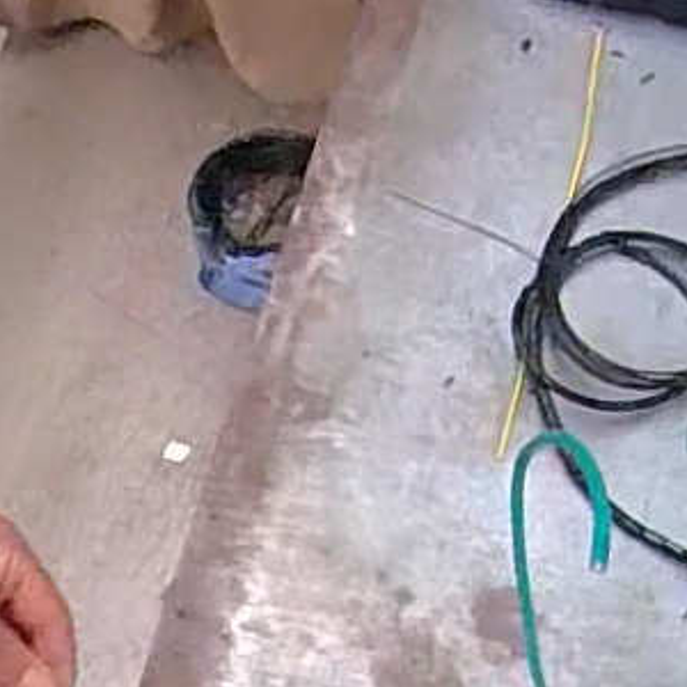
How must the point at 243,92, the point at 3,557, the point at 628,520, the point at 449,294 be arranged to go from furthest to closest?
the point at 243,92
the point at 449,294
the point at 628,520
the point at 3,557

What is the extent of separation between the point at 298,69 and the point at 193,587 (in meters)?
0.96

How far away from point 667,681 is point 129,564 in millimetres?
798

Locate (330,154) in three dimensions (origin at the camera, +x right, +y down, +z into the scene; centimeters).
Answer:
(-0.8, -12.1, 83.1)

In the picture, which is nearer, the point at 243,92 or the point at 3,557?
the point at 3,557

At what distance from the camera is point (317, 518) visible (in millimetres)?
724

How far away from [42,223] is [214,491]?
967mm

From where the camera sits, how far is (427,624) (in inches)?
27.18

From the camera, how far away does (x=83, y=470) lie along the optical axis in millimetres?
1421

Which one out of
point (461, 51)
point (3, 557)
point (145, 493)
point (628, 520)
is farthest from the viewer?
point (145, 493)

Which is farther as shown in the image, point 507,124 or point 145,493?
point 145,493

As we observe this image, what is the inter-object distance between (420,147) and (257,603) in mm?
314

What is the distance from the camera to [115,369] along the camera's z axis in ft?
4.76

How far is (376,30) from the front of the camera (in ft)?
2.88

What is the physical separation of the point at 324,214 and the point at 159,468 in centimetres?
65.3

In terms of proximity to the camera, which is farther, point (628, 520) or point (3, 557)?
point (628, 520)

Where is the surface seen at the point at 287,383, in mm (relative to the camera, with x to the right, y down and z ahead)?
(-33, 24, 760)

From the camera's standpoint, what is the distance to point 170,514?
1.37 metres

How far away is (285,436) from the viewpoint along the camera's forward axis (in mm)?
746

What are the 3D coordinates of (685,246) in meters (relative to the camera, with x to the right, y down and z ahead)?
(0.211, -0.060, 0.787)

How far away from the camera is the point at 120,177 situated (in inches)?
64.98

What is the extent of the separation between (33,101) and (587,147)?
1.05 metres

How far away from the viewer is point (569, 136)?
2.710ft
